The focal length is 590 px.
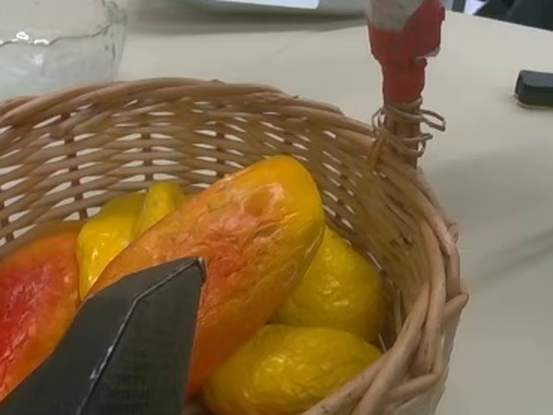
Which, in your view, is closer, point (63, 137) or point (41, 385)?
point (41, 385)

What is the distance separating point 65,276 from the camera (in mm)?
236

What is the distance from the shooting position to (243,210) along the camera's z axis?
20.6 centimetres

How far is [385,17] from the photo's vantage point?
7.16 inches

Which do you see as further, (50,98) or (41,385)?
(50,98)

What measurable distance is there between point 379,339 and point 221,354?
6.8 centimetres

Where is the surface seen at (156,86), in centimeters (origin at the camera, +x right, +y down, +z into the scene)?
(-4.9, -5.1, 25.7)

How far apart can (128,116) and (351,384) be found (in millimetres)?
171

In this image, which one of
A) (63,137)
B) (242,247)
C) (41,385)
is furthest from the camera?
(63,137)

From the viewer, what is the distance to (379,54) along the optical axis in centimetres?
19.2

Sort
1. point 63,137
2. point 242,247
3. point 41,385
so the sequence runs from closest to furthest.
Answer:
point 41,385 → point 242,247 → point 63,137

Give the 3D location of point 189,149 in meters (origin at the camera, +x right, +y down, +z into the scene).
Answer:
(-0.039, -0.026, 0.276)

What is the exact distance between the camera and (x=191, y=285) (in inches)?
3.78

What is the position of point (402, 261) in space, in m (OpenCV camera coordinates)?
(0.049, 0.021, 0.226)

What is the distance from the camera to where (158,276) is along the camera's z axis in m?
0.09

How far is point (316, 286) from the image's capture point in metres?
0.23

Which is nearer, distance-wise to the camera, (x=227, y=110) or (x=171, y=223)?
(x=171, y=223)

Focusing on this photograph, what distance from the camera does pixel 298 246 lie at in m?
0.21

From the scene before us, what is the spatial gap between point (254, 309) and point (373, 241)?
7.0cm

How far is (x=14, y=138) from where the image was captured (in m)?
0.24

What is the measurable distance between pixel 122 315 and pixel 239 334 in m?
0.13

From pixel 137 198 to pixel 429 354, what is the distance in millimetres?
165

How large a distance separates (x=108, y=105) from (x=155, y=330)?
190mm
